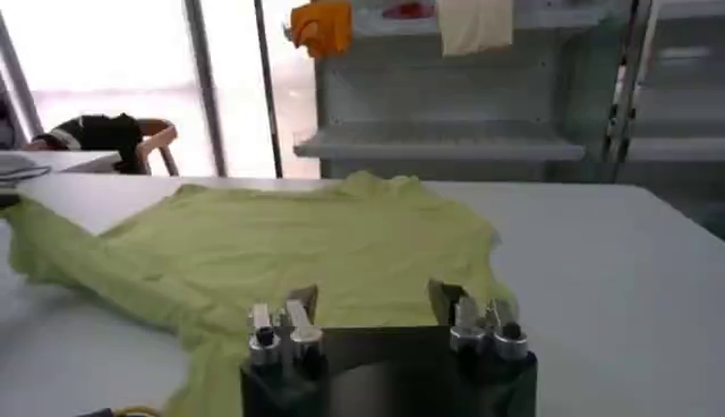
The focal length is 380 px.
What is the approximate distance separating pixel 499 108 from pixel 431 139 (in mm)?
376

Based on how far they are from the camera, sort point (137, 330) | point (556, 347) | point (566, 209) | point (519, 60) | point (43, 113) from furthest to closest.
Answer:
point (43, 113) → point (519, 60) → point (566, 209) → point (137, 330) → point (556, 347)

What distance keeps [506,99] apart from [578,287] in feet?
4.018

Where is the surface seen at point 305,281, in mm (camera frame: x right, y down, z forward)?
(-62, 67, 380)

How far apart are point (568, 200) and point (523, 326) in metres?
0.327

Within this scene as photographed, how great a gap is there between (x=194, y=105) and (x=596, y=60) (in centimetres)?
183.4

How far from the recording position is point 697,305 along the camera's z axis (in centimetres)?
32.1

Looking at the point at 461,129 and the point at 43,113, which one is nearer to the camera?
the point at 461,129

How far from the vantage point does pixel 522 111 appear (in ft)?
4.671

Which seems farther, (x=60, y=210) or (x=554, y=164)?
(x=554, y=164)

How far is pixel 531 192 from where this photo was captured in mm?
596

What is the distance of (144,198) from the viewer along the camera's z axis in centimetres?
64.9

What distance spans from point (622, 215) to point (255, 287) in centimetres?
47.6

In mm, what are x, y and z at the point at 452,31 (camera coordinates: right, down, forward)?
(239, -514, 1041)

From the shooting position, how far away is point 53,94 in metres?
2.142

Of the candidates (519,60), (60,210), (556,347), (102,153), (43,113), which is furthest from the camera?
(43,113)

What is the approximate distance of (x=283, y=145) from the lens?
1.888m

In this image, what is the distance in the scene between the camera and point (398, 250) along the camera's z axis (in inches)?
17.01

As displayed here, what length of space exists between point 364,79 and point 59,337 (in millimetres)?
1365

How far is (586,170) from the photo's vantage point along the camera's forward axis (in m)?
1.094

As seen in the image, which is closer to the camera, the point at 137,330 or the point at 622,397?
the point at 622,397

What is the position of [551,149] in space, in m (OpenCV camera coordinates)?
(0.552, -0.199, 1.118)

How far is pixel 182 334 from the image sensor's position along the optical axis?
304 mm
